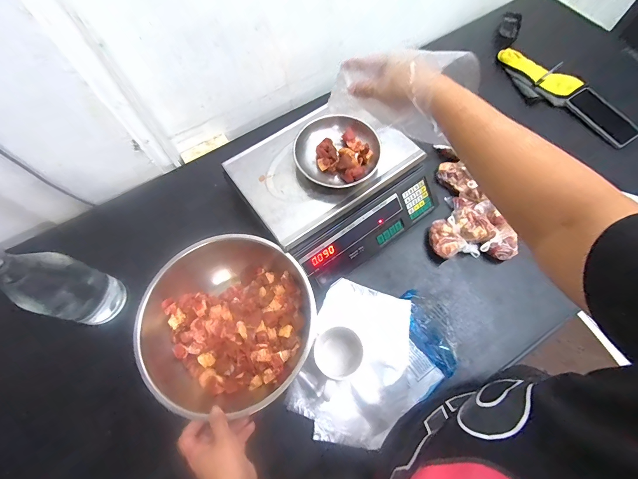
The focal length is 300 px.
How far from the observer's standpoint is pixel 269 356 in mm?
527

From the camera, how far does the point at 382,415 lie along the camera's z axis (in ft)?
1.649

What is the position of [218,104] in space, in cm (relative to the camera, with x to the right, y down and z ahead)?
(-23.4, -31.6, 71.0)

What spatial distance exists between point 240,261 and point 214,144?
341 mm

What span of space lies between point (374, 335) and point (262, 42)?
27.30 inches

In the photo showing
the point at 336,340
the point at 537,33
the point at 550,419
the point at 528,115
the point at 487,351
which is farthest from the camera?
the point at 537,33

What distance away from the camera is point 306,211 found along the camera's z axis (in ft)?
1.830

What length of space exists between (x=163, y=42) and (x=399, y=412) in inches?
30.45

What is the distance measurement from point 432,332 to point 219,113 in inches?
26.52

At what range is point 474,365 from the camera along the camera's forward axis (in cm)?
54.4

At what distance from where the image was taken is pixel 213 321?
1.802ft

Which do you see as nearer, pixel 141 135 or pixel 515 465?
pixel 515 465

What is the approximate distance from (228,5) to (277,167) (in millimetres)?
315

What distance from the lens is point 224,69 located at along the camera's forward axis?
65.4cm

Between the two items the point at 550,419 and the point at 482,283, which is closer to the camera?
the point at 550,419

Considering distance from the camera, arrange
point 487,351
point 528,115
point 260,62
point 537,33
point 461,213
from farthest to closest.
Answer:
1. point 537,33
2. point 528,115
3. point 260,62
4. point 461,213
5. point 487,351

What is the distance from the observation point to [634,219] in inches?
9.85

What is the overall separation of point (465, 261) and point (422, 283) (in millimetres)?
103

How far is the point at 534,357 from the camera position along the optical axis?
2.566 feet

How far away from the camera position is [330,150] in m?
0.562

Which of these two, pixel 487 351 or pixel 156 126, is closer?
pixel 487 351

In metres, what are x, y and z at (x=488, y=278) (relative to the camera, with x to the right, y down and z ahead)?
(0.338, 0.077, 0.605)

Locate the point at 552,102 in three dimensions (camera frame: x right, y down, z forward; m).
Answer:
(0.582, -0.341, 0.755)
